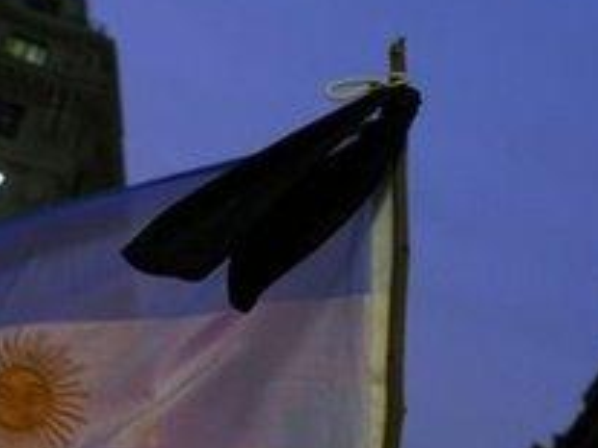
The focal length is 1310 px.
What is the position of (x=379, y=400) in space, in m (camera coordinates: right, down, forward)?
(0.36, 0.79, 5.83)

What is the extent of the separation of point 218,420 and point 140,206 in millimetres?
1225

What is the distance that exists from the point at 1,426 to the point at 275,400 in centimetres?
140

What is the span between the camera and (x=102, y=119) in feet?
174

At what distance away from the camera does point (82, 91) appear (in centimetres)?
5165

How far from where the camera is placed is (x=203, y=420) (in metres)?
6.18

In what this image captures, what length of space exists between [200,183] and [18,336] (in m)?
1.20

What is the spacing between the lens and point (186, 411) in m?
6.24

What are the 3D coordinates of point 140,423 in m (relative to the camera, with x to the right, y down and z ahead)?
(-0.76, 0.96, 6.25)

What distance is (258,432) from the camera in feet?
19.8

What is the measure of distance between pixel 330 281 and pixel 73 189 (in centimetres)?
4584

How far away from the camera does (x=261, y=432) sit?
602 centimetres

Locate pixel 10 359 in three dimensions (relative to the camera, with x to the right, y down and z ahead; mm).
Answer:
(-1452, 683, 6561)

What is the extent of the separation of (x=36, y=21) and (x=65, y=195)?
311 inches

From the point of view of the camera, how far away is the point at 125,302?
6613mm

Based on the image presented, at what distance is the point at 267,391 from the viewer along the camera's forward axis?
615cm

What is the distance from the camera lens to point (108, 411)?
6.30 m
